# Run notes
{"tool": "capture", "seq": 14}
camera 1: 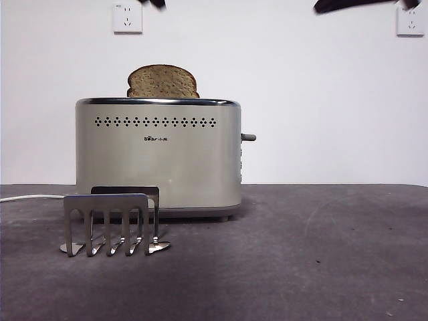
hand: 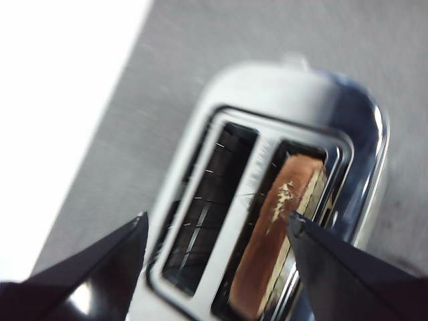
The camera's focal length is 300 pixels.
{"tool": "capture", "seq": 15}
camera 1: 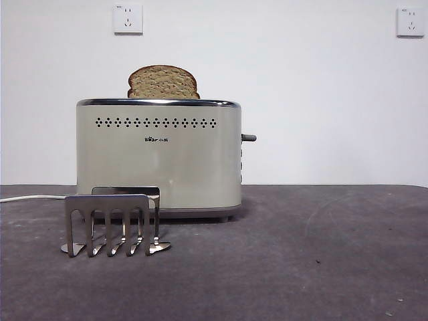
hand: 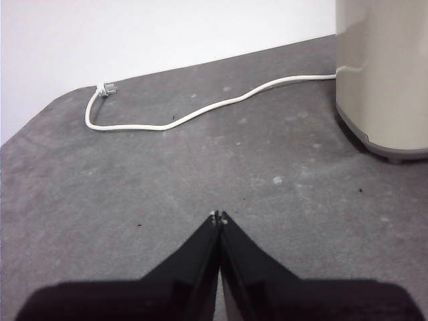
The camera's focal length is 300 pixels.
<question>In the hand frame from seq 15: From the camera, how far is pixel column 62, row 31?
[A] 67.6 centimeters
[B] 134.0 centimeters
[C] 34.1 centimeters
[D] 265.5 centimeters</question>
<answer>A</answer>
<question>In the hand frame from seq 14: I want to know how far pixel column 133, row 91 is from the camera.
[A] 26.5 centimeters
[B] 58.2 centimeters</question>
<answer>B</answer>
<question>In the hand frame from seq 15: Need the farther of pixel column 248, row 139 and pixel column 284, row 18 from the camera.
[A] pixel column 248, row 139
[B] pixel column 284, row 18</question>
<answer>B</answer>
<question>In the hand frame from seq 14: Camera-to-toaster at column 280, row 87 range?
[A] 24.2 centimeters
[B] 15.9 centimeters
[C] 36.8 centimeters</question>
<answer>A</answer>
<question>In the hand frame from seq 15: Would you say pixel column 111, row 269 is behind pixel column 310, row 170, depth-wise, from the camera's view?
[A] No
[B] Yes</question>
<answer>A</answer>
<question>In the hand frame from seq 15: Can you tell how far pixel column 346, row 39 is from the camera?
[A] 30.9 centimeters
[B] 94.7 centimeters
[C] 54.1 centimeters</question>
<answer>A</answer>
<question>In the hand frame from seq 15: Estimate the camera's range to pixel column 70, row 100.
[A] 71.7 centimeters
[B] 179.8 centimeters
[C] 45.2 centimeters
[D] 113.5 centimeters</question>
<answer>A</answer>
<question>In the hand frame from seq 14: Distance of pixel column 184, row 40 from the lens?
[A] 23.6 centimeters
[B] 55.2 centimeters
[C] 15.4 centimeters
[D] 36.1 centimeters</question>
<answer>B</answer>
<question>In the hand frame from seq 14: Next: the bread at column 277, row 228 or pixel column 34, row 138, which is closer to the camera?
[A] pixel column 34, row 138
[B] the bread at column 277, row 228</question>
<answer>B</answer>
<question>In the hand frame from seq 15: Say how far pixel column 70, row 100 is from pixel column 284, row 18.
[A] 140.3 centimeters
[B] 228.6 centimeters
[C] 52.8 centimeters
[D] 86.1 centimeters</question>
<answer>C</answer>
